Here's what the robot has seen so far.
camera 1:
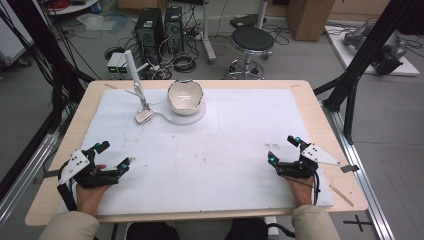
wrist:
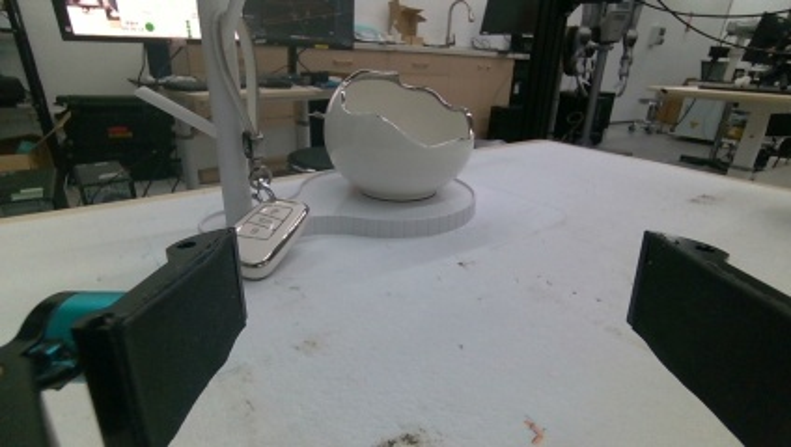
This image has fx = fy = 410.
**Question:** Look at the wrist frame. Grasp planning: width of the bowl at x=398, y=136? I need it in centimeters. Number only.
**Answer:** 12.6

